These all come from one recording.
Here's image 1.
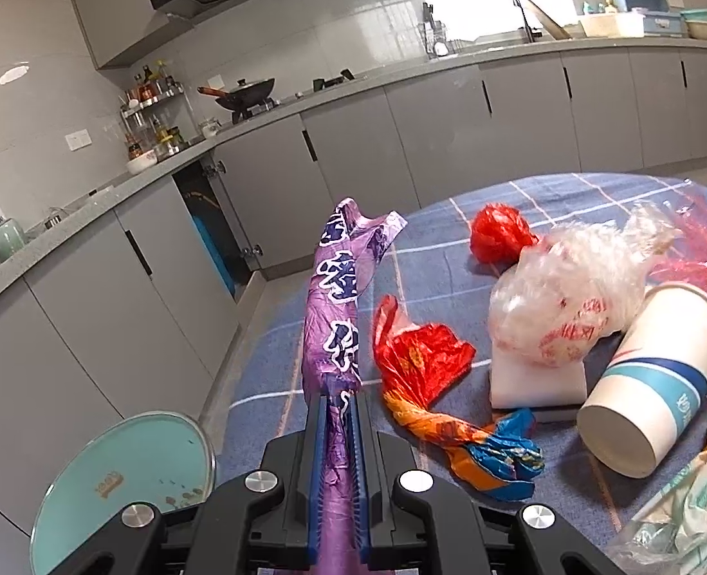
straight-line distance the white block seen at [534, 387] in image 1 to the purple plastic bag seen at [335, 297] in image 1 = 0.123 m
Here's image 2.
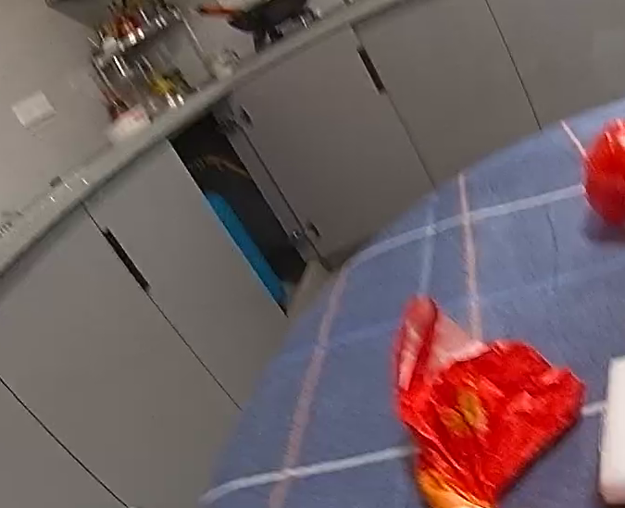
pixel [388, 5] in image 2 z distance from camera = 1.556 m
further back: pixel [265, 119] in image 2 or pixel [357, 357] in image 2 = pixel [265, 119] in image 2
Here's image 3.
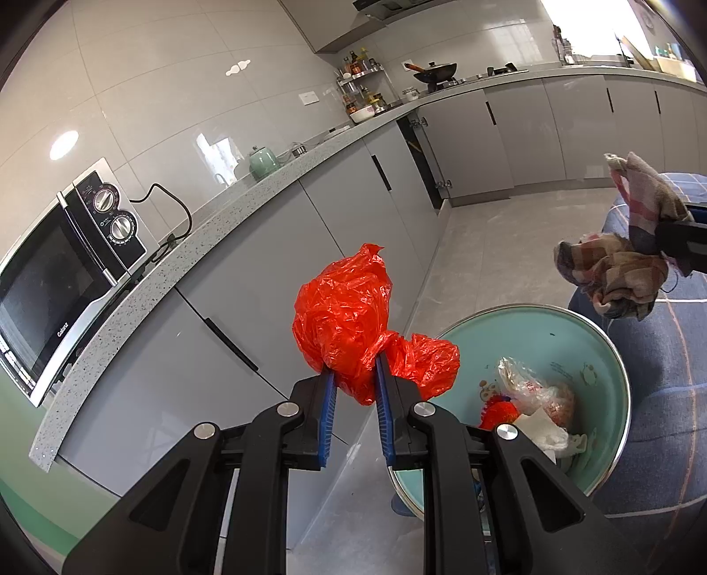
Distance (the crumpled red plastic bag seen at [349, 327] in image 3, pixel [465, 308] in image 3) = 1.056 m
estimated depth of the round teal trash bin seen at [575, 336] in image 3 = 0.198 m
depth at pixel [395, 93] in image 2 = 1.677 m
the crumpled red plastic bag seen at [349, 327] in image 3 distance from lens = 0.108 m
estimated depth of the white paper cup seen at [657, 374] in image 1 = 0.138 m
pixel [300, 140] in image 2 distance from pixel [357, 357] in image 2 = 1.574 m
